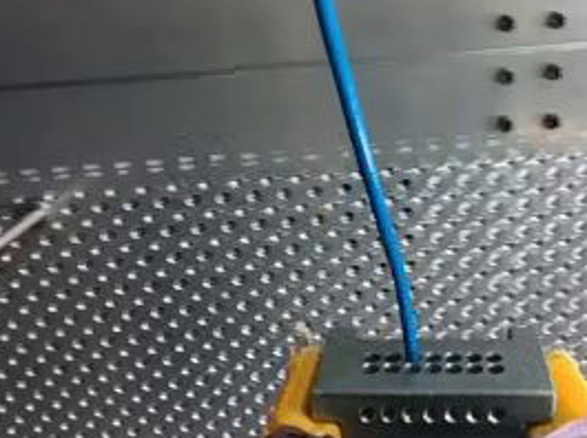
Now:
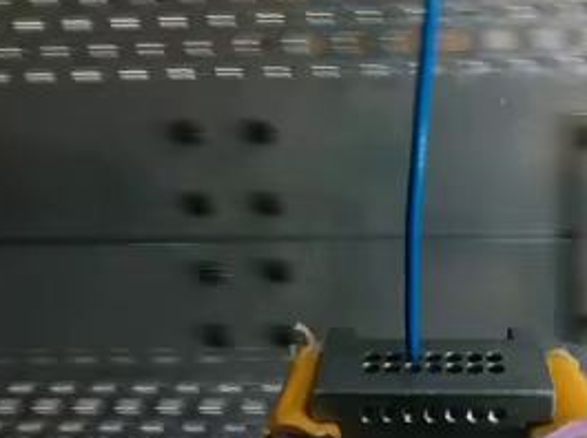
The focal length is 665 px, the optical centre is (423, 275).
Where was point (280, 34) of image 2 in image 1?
out of view
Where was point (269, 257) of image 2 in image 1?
[546, 58]
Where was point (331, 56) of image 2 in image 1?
out of view
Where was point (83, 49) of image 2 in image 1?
out of view
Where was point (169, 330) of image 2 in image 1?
[469, 117]
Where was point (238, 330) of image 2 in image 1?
[518, 114]
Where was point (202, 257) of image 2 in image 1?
[499, 60]
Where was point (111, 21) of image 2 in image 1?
out of view
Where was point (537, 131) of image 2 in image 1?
out of view
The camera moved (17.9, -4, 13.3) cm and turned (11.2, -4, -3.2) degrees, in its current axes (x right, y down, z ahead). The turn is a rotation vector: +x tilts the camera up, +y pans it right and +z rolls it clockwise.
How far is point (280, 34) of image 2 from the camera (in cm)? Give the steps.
Same point in image 1: out of view, so can't triangulate
Depth by eye ≈ 27.0 cm
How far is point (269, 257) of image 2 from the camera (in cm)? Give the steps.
Same point in image 1: (546, 58)
Lens distortion: small
Without the rotation = (546, 58) rotated by (-11.2, 4, 3.2) degrees = (597, 201)
Shift in x = 597 - 269 = 328 px
Pixels from centre = 597 - 423 = 174 px
Depth = (focal length * move right - pixels from centre * move ahead) / shift = (665 * 17.9 - 174 * 13.3) / 328 = (11903.5 - 2314.2) / 328 = 9589.3 / 328 = 29.2 cm
